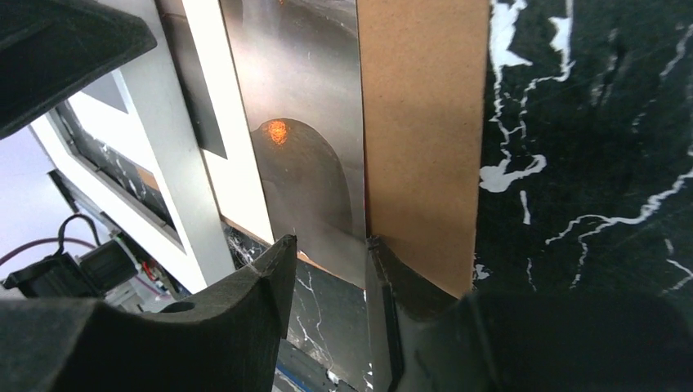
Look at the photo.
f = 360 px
sideways alignment to the brown fibreboard backing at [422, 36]: Right: 0.03 metres.
